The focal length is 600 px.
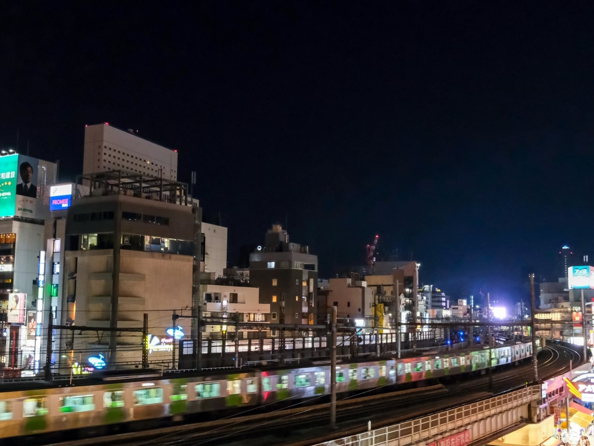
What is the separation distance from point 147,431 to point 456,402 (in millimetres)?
13668

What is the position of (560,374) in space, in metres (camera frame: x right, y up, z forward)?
(19.34, -11.17, 44.02)

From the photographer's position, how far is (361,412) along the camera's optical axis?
26.3 m

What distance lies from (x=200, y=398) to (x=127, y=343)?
2593cm

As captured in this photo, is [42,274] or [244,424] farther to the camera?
[42,274]

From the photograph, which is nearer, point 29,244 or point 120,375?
point 120,375

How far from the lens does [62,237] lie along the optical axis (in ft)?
196

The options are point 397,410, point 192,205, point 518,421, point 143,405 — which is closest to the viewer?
point 143,405

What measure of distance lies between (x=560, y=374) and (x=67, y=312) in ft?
137

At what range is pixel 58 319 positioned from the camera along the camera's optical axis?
57.8 m

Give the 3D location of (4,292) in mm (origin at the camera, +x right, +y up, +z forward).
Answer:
(-32653, -7723, 65688)

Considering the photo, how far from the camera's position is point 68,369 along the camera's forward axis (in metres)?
42.4

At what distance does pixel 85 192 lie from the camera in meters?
73.6

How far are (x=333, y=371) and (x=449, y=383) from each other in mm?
24459

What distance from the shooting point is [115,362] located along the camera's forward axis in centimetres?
3773

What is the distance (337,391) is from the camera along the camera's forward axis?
104 ft

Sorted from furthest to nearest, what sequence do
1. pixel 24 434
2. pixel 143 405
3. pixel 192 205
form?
pixel 192 205 > pixel 143 405 > pixel 24 434

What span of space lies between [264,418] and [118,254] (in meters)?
30.9

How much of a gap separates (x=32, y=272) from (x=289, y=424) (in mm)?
53363

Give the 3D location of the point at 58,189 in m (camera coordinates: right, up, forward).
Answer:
(-26.56, 3.68, 66.07)

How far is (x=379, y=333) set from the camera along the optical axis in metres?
48.4

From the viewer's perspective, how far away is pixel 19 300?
59206 mm

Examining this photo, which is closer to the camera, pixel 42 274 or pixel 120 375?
pixel 120 375
